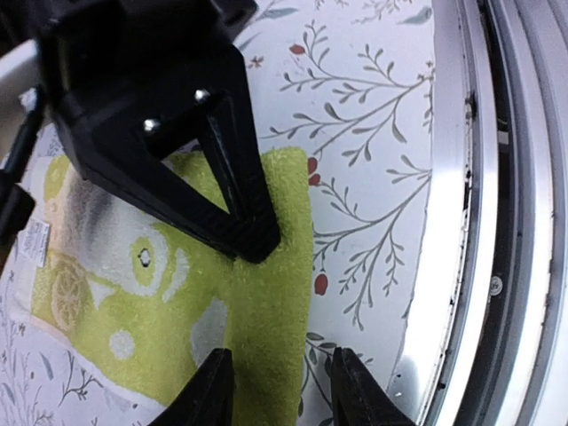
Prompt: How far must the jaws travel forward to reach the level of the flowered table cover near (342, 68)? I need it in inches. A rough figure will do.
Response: Roughly 4 in.

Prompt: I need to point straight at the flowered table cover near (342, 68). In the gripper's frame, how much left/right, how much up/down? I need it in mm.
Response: It's 31 mm to the right and 91 mm up in the gripper's frame.

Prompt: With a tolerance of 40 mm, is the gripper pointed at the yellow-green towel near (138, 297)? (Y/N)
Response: N

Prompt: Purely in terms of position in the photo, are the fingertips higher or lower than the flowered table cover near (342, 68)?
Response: In the photo, the fingertips appear lower than the flowered table cover near (342, 68).

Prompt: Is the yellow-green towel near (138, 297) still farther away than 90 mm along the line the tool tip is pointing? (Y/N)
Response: N

